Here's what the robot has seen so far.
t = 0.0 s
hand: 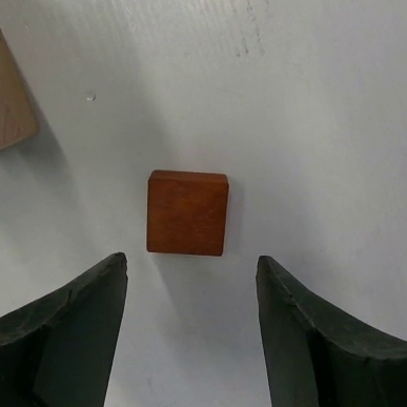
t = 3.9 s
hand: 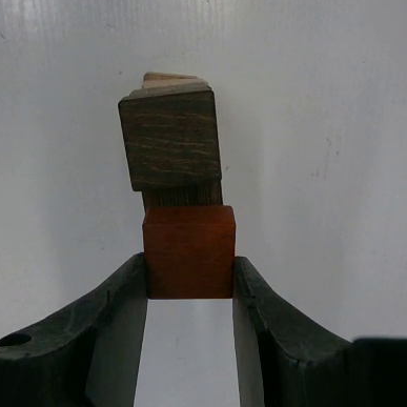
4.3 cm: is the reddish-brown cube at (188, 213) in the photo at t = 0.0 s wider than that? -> no
